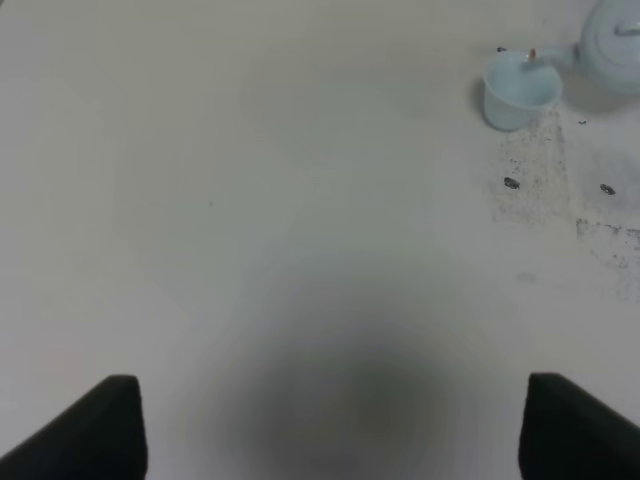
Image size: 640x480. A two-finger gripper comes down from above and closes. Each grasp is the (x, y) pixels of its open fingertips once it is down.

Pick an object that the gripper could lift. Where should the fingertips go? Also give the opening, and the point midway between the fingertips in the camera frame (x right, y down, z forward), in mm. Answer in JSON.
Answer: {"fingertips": [[464, 82], [561, 121]], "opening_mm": 80, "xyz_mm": [146, -111, 477]}

